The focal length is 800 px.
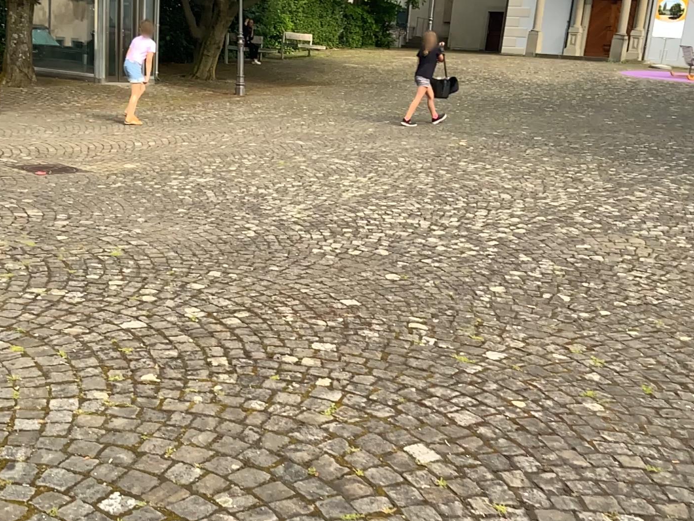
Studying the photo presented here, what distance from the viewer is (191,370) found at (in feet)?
9.88

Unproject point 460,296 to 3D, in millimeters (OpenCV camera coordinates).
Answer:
(619, 196, 4390)

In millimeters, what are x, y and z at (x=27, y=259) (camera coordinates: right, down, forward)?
(-1792, -8, 4361)

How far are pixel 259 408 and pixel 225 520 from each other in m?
0.72

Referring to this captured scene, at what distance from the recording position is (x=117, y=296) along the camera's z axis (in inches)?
152

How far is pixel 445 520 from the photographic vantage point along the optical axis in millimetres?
2174

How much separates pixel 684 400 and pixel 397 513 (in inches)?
62.9

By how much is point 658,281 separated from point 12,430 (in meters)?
3.88

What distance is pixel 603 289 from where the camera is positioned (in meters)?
4.71

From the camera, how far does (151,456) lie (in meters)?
2.32

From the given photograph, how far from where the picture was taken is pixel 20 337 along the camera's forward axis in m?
3.17

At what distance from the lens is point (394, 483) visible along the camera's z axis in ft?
7.66

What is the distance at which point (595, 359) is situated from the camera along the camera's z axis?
3600mm

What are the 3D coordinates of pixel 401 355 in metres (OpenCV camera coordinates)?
(0.23, 0.41, 3.42)

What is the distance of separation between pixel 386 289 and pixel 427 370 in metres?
1.20

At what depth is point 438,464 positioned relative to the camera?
248 centimetres

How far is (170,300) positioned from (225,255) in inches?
38.0
